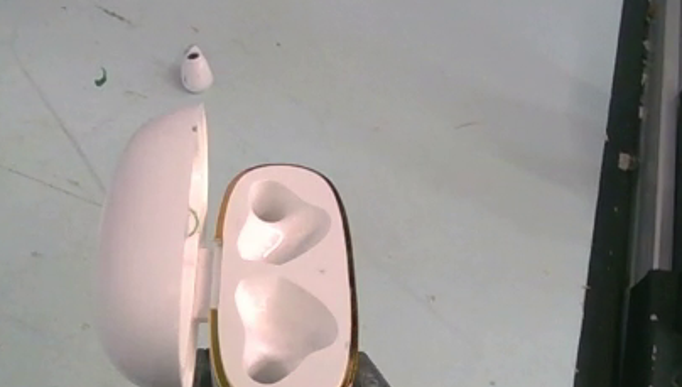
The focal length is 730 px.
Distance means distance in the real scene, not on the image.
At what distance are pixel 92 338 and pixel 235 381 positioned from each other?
6.92 inches

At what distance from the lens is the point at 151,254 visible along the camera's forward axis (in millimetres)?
98

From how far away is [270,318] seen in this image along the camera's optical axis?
0.11 m

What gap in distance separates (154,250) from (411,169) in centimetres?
27.6

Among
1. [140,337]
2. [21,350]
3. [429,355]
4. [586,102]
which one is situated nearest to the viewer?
[140,337]

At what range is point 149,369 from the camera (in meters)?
0.10

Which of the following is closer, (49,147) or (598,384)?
(49,147)

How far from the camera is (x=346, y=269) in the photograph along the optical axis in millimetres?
120

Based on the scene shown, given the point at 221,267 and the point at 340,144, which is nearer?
the point at 221,267

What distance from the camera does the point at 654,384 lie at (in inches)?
12.71

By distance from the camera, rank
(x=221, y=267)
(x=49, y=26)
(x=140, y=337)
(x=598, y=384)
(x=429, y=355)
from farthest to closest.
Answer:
1. (x=49, y=26)
2. (x=598, y=384)
3. (x=429, y=355)
4. (x=221, y=267)
5. (x=140, y=337)

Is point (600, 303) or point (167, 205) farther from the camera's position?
point (600, 303)

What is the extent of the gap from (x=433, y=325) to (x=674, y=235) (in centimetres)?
16.0

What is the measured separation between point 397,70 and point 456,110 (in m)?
0.04

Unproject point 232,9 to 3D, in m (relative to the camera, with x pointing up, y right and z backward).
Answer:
(0.098, -0.060, -0.404)

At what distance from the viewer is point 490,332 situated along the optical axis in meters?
0.32

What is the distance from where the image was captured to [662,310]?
1.157 feet

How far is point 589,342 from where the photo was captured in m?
0.34

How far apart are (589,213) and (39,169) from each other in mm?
270

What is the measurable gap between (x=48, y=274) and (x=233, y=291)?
184mm

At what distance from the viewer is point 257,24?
1.320 ft

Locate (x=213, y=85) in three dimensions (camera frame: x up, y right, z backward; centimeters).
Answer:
(5.2, -6.3, -36.3)

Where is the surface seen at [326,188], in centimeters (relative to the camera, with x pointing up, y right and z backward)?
(0.1, -0.3, -13.3)
